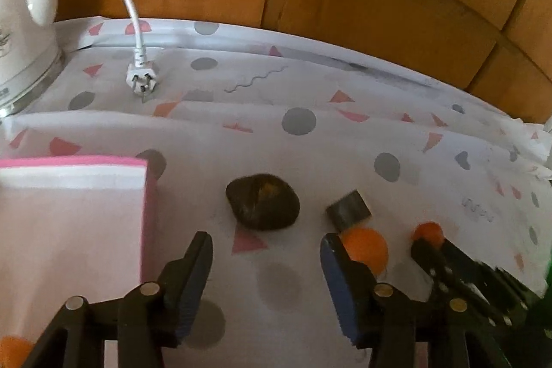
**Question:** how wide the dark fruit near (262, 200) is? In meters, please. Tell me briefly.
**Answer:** The dark fruit near (262, 200) is roughly 0.044 meters across.

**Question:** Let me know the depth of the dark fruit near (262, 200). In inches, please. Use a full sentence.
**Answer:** In camera coordinates, the dark fruit near (262, 200) has a depth of 6.6 inches.

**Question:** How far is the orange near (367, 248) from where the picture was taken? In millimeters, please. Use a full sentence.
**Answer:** The orange near (367, 248) has a depth from the camera of 151 millimeters.

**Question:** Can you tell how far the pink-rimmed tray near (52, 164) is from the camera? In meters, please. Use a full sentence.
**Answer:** In this image, the depth of the pink-rimmed tray near (52, 164) is roughly 0.147 meters.

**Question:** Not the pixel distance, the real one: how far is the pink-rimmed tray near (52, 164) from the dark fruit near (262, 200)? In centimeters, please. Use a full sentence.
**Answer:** A string stretched from the pink-rimmed tray near (52, 164) to the dark fruit near (262, 200) would measure 15.6 centimeters.

